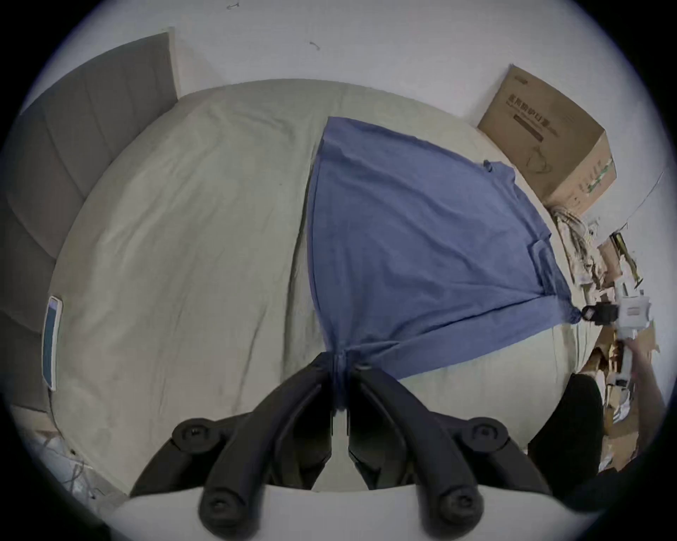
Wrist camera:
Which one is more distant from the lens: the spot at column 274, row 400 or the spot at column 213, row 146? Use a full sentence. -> Of the two, the spot at column 274, row 400 and the spot at column 213, row 146, the farther is the spot at column 213, row 146.
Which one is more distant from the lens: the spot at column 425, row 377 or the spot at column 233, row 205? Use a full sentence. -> Of the two, the spot at column 425, row 377 and the spot at column 233, row 205, the farther is the spot at column 233, row 205.
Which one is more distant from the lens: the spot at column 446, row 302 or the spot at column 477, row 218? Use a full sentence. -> Of the two, the spot at column 446, row 302 and the spot at column 477, row 218, the farther is the spot at column 477, row 218.
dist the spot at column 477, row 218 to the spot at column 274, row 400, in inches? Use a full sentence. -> The estimated distance from the spot at column 274, row 400 to the spot at column 477, row 218 is 14.6 inches.
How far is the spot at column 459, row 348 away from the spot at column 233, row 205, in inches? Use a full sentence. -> Going straight from the spot at column 459, row 348 to the spot at column 233, row 205 covers 12.5 inches.
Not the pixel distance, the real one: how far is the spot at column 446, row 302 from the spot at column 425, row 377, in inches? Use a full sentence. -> In the real scene, the spot at column 446, row 302 and the spot at column 425, row 377 are separated by 3.4 inches, point to point.
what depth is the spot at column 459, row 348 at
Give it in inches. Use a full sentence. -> The depth at the spot at column 459, row 348 is 7.6 inches.
